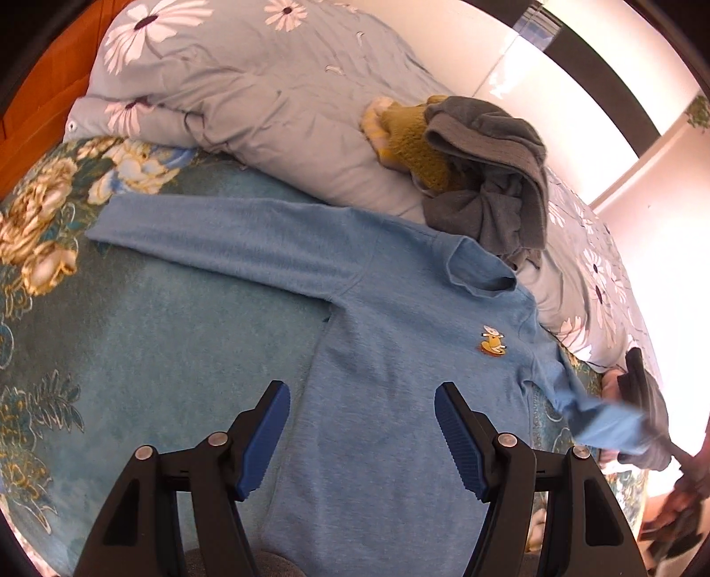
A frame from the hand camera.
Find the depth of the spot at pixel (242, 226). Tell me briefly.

The camera is 28.4 cm from the spot at pixel (242, 226).

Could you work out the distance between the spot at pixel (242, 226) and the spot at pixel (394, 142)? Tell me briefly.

I get 22.6 cm.

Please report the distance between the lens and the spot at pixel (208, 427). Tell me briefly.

The camera is 19.3 cm from the spot at pixel (208, 427).

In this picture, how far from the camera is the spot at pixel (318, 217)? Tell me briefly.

Looks like 30.5 cm.

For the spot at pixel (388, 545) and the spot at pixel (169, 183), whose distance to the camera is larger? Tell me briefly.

The spot at pixel (169, 183) is deeper.

